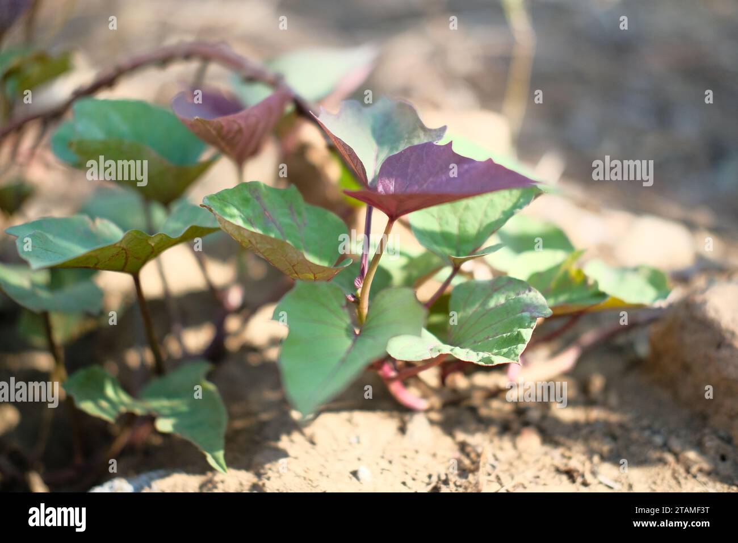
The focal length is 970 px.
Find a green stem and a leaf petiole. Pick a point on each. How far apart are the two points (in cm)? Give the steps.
Green stem: at (70, 402), depth ≈ 47.6 cm
Leaf petiole: at (371, 273), depth ≈ 37.8 cm
Gap across the image ≈ 16.0 cm
Depth gap = 47.6 − 37.8 = 9.8 cm
Distance = √(gap across the image² + depth gap²) = √(16.0² + 9.8²) = 18.8 cm
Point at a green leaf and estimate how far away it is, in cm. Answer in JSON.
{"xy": [106, 240], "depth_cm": 41.1}
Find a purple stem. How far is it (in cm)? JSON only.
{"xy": [364, 248], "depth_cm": 38.1}
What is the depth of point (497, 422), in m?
0.455
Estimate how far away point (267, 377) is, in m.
0.492
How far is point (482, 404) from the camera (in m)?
0.465
